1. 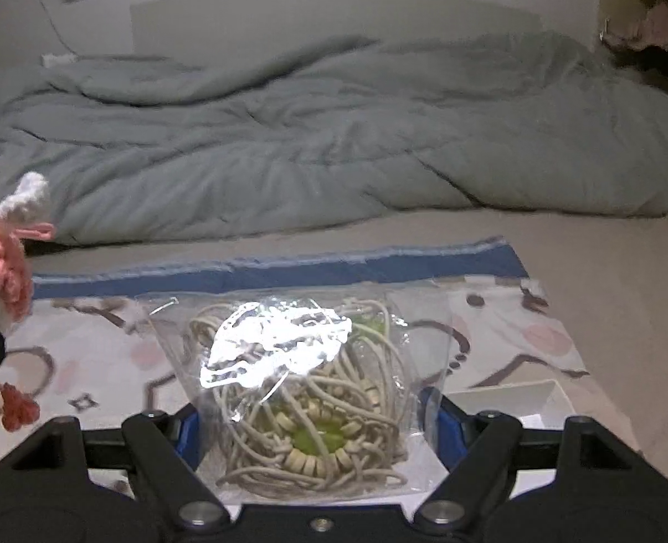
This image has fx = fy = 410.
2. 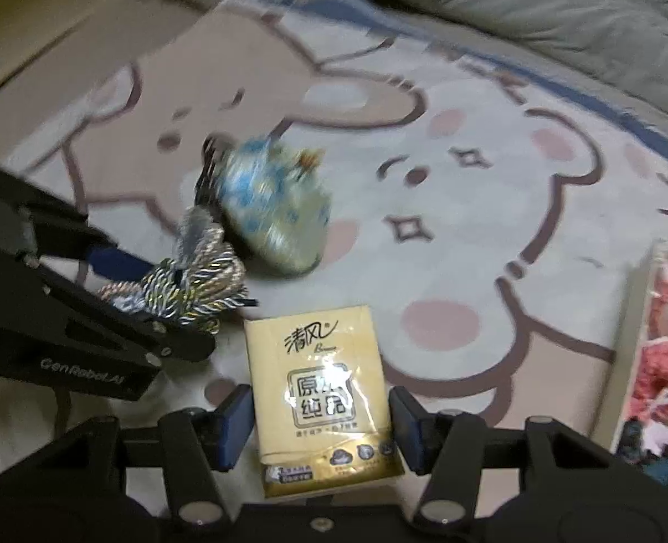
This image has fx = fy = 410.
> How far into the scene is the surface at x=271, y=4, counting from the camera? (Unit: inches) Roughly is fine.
Approx. 20 inches.
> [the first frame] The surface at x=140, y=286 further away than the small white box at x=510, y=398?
Yep.
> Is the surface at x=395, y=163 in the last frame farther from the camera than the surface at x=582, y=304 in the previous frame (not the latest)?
Nope.
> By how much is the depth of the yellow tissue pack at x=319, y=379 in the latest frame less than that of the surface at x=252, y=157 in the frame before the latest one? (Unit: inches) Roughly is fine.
21 inches.
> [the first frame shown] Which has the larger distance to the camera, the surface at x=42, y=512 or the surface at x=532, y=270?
The surface at x=532, y=270.
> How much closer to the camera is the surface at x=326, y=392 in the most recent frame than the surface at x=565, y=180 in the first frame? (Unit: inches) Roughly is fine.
22 inches.
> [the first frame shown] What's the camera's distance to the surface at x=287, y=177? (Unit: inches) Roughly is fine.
Approx. 26 inches.
